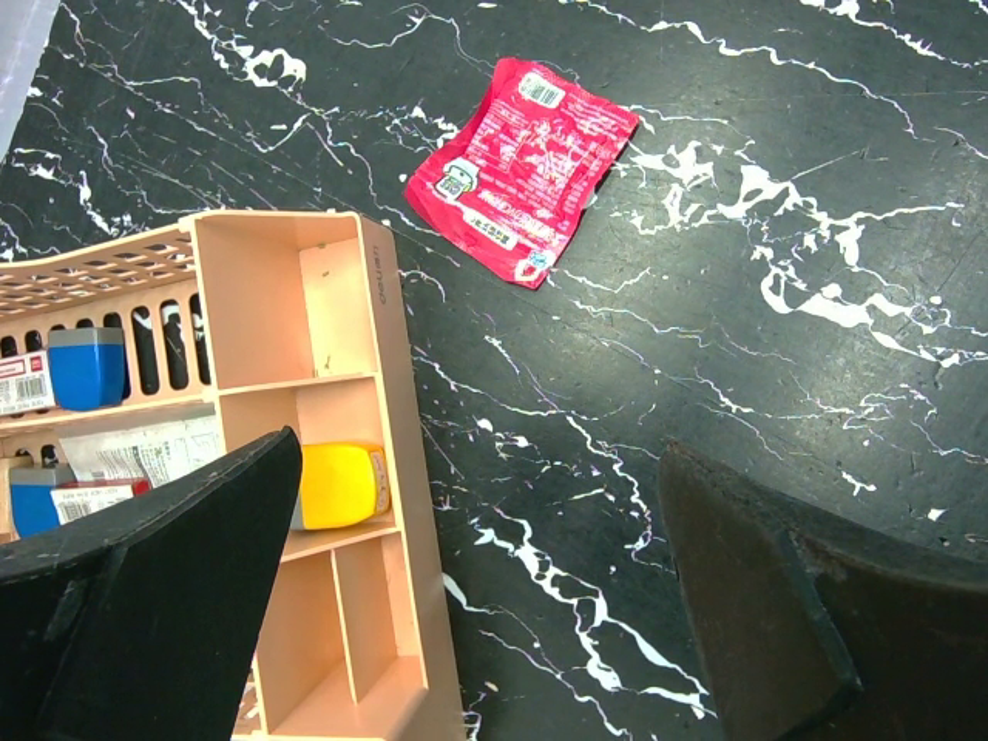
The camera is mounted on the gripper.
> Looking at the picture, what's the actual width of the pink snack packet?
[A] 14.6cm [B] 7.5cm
B
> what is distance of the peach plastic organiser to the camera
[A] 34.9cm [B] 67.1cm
A
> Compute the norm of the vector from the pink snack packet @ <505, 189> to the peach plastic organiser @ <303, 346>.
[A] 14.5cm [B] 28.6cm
A
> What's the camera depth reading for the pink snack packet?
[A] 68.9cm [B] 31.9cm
B
